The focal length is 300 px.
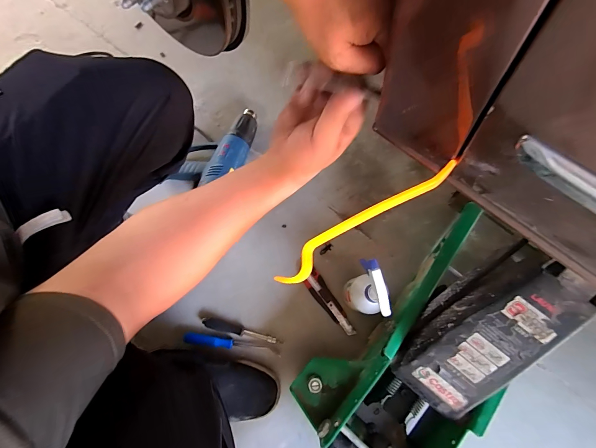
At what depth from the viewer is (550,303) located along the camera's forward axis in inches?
15.91

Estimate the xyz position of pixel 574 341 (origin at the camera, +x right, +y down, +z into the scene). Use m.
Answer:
(0.628, 0.267, 0.690)

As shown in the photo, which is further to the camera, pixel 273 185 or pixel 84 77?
pixel 84 77

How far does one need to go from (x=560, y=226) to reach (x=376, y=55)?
7.93 inches

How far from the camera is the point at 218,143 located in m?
0.73

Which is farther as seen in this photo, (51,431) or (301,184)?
(301,184)

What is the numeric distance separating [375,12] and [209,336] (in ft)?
2.09

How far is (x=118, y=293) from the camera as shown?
295 mm

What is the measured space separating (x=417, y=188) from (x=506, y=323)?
1.007ft

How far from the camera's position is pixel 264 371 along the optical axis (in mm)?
639

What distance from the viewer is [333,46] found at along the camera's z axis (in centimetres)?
24.4

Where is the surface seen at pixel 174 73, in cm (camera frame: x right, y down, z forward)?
(-20.6, -25.2, 50.8)

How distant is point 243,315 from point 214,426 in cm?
42.7

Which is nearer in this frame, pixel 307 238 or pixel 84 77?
pixel 84 77

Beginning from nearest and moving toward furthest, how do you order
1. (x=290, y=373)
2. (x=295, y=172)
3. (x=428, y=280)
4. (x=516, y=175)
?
(x=516, y=175), (x=295, y=172), (x=428, y=280), (x=290, y=373)

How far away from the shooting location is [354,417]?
21.79 inches

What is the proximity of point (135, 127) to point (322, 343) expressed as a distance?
1.762 feet

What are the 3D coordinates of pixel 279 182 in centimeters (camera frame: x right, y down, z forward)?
(-2.1, -4.8, 35.3)

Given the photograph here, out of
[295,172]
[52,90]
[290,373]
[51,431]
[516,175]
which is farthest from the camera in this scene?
[290,373]

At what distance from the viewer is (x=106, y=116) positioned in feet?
1.38

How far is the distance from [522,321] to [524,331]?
0.02 m

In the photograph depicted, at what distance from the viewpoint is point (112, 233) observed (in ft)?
1.10

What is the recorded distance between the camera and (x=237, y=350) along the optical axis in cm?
65.0
